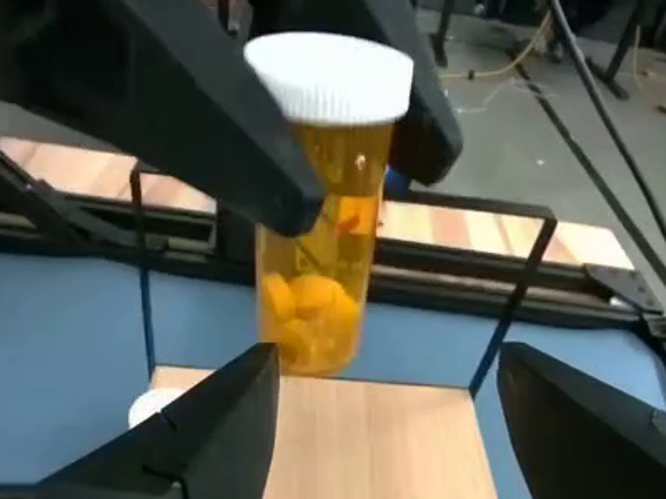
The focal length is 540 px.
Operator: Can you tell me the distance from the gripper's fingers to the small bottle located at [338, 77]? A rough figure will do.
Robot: 6 centimeters
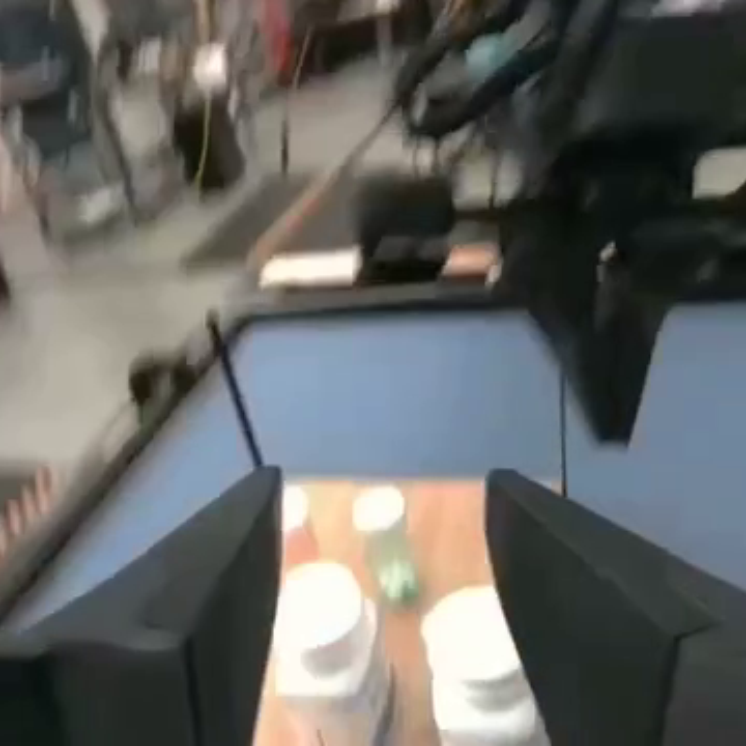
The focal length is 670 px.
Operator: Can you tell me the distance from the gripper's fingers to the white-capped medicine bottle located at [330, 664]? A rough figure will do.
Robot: 17 centimeters
